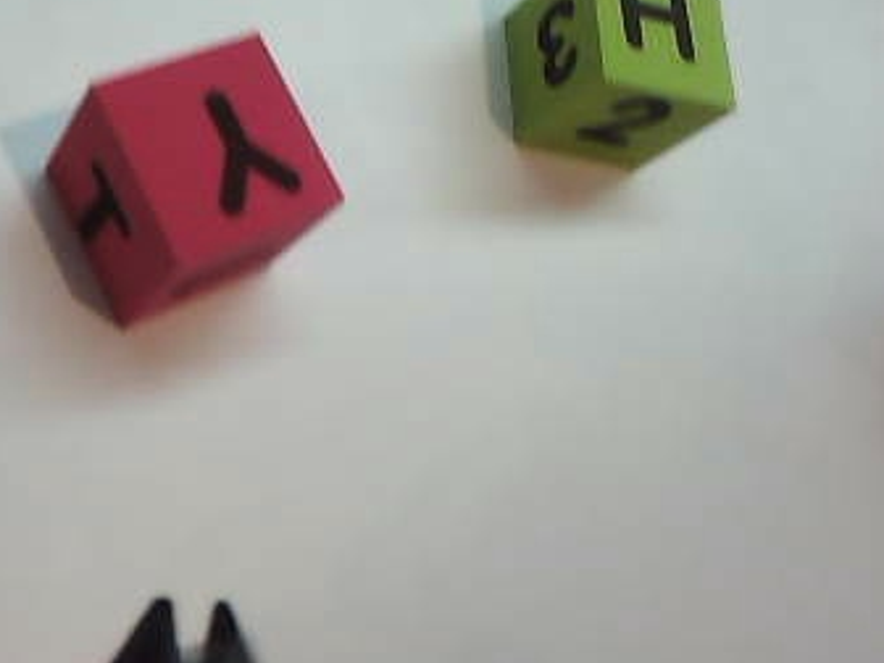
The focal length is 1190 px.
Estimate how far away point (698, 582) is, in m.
0.360
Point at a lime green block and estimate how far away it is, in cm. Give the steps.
Position in the image: (616, 43)
Edges: (508, 61), (725, 43)
Size in the image = √((725 - 508)² + (61 - 43)²) = 218 px
Actual size ≈ 7.0 cm
Distance = focal length · actual size / size in the image = 1190 · 7.0 / 218 = 38.2 cm
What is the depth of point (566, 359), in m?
0.373
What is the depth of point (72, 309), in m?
0.314
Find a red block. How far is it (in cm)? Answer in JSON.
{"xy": [185, 169], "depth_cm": 28.6}
